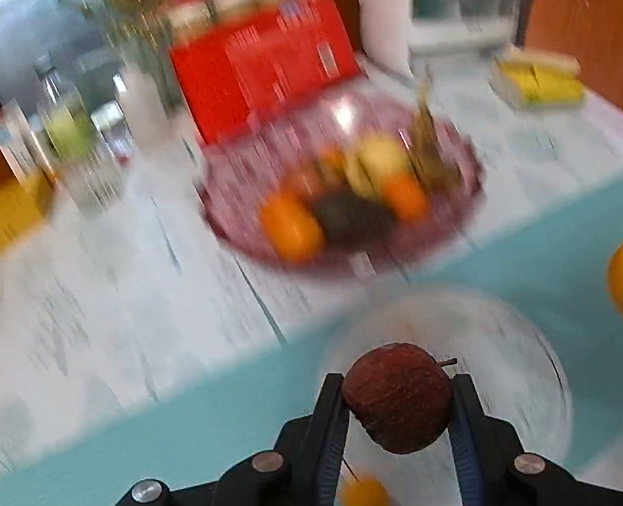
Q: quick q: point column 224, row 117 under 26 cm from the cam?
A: No
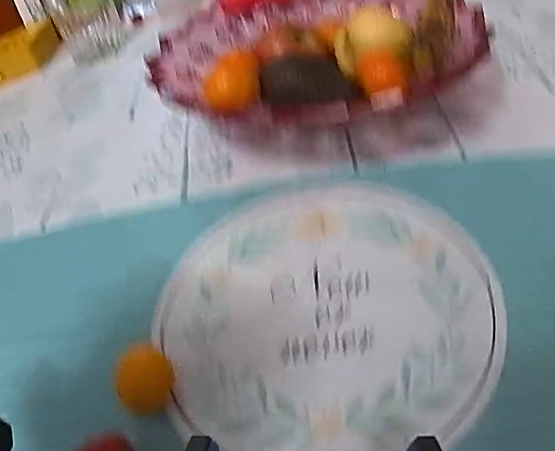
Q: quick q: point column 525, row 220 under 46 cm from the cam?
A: Yes
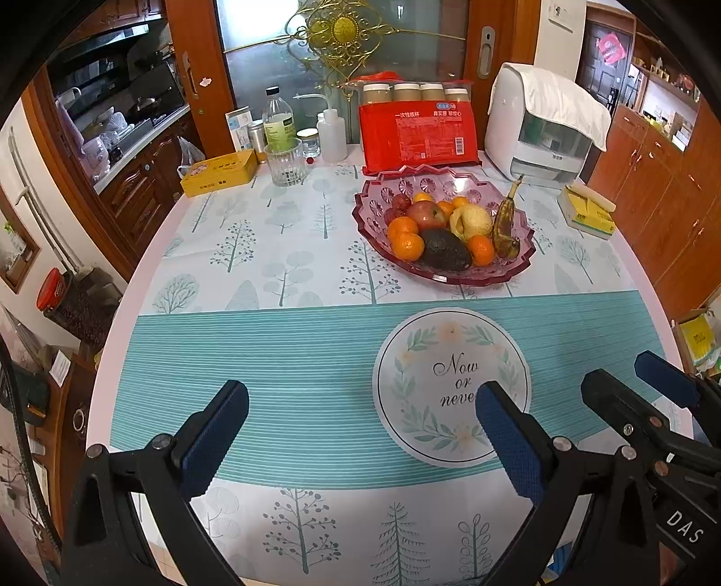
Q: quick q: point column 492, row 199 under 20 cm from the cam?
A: No
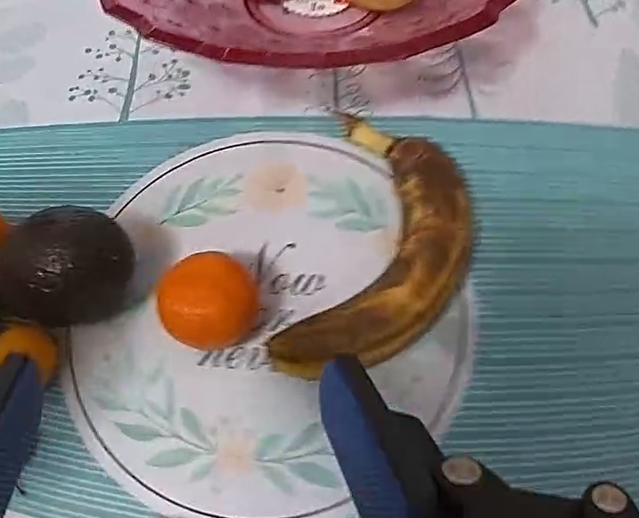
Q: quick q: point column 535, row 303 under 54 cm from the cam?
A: Yes
